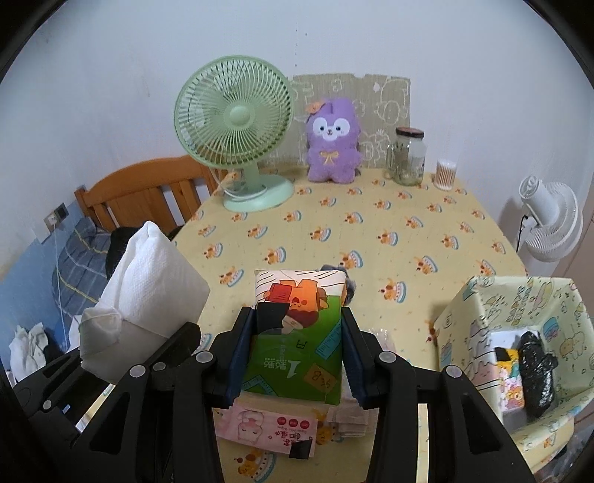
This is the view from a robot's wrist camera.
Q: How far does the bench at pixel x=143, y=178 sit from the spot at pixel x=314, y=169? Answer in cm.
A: 63.8 cm
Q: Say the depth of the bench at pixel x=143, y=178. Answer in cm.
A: 68.6 cm
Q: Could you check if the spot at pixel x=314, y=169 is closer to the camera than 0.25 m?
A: no
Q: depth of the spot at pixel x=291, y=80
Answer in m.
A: 0.472 m
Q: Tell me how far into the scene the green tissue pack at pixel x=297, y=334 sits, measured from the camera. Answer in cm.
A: 10.0 cm
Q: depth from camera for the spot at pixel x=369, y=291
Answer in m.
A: 0.284 m
